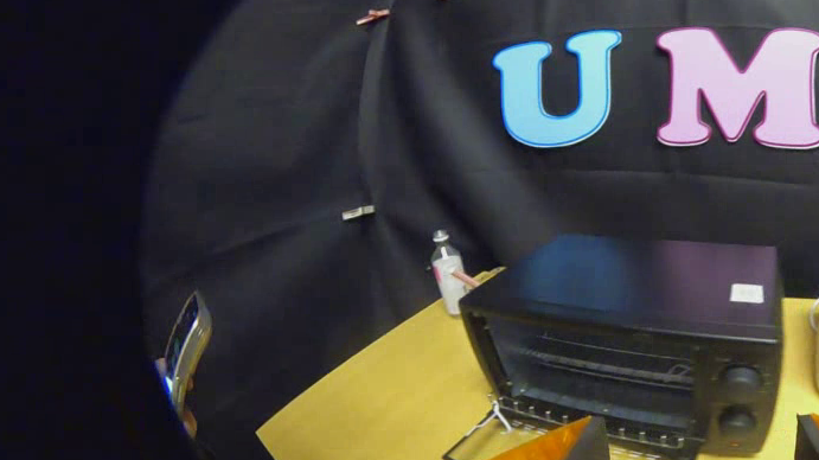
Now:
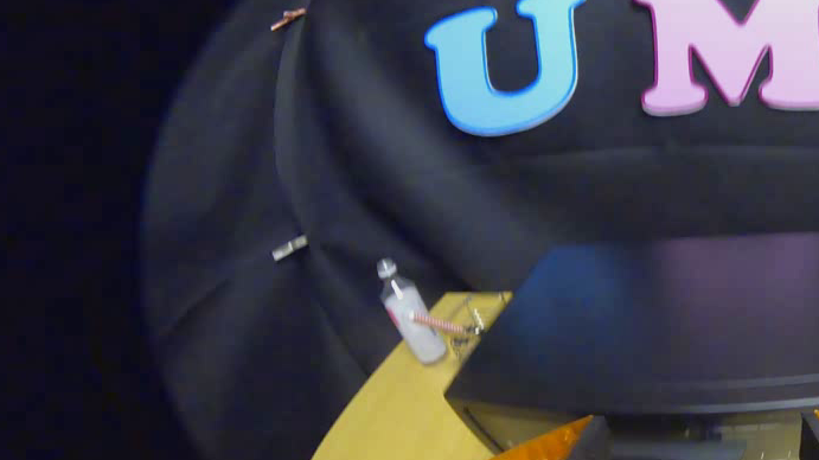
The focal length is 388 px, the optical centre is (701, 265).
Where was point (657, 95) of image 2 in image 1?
[669, 129]
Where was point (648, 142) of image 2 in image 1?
[661, 168]
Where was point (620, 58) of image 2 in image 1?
[643, 95]
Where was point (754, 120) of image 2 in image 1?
[749, 155]
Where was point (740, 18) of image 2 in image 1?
[742, 66]
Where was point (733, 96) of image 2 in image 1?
[731, 134]
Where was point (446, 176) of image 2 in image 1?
[495, 177]
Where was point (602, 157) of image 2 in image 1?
[621, 176]
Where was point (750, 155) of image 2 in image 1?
[744, 186]
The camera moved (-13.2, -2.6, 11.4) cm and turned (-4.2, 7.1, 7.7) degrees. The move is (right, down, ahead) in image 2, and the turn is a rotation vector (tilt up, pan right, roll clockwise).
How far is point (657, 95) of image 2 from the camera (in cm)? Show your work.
Match in image 1: (669, 129)
Lens distortion: too large to triangulate
Depth ≈ 63.3 cm
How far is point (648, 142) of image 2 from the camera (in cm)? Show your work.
Match in image 1: (661, 168)
Lens distortion: too large to triangulate
Depth ≈ 67.8 cm
